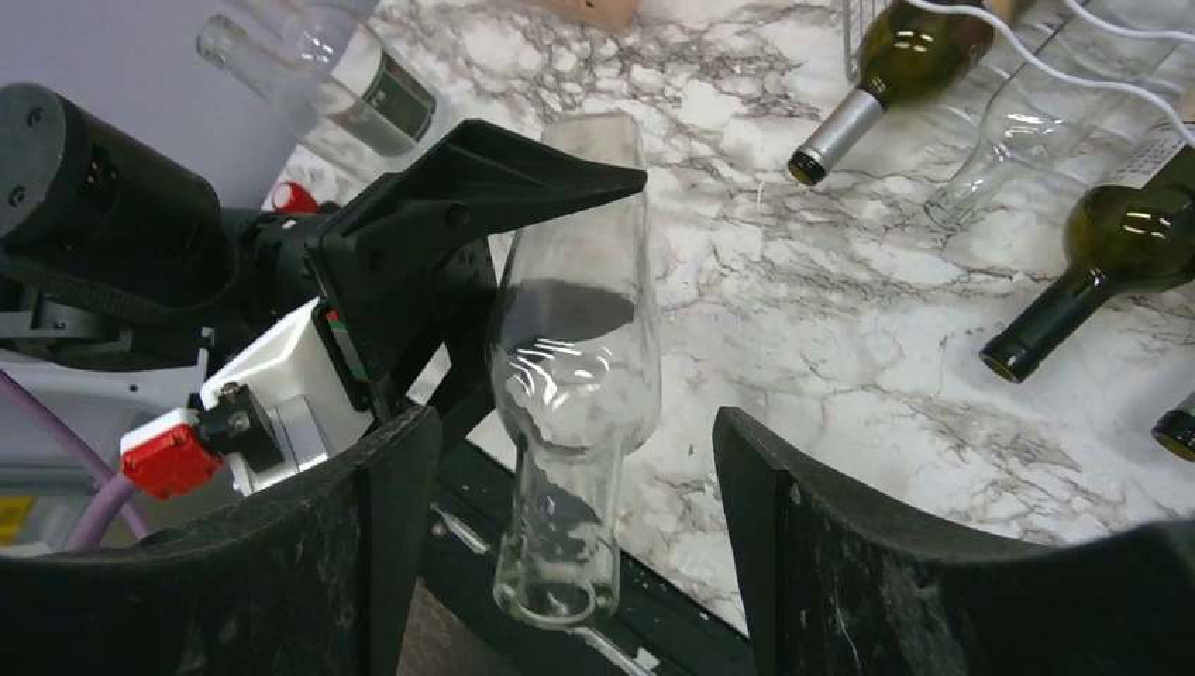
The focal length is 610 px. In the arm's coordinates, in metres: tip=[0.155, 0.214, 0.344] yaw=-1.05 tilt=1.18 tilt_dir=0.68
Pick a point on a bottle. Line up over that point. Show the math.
Bottle: at (1130, 221)
Spot straight below the gripper: (759, 482)
Offset right in the picture ≈ 0.226 m
Offset up in the picture ≈ 0.134 m
Picture right, in the arm's axes = (cos(yaw), sin(yaw)) = (cos(-1.05), sin(-1.05)) = (0.498, -0.867)
Picture up, in the arm's axes = (-sin(yaw), cos(yaw)) = (0.867, 0.498)
Move = offset right × picture right + offset up × picture up = 0.226 × (0.498, -0.867) + 0.134 × (0.867, 0.498) = (0.229, -0.129) m
Target = tip + move = (0.155, 0.214) + (0.229, -0.129) = (0.384, 0.085) m
Distance to move = √(0.229² + (-0.129)²) = 0.263 m
Lined up to begin with (within 0.02 m)? 0.263 ≥ 0.02, so no
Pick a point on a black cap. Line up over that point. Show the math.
Black cap: at (806, 169)
Spot straight below the gripper: (759, 482)
Offset right in the picture ≈ 0.056 m
Offset up in the picture ≈ 0.212 m
Picture right, in the arm's axes = (cos(yaw), sin(yaw)) = (cos(-1.05), sin(-1.05)) = (0.498, -0.867)
Picture up, in the arm's axes = (-sin(yaw), cos(yaw)) = (0.867, 0.498)
Move = offset right × picture right + offset up × picture up = 0.056 × (0.498, -0.867) + 0.212 × (0.867, 0.498) = (0.212, 0.057) m
Target = tip + move = (0.155, 0.214) + (0.212, 0.057) = (0.367, 0.271) m
Distance to move = √(0.212² + 0.057²) = 0.220 m
Lined up to begin with (within 0.02 m)? 0.220 ≥ 0.02, so no
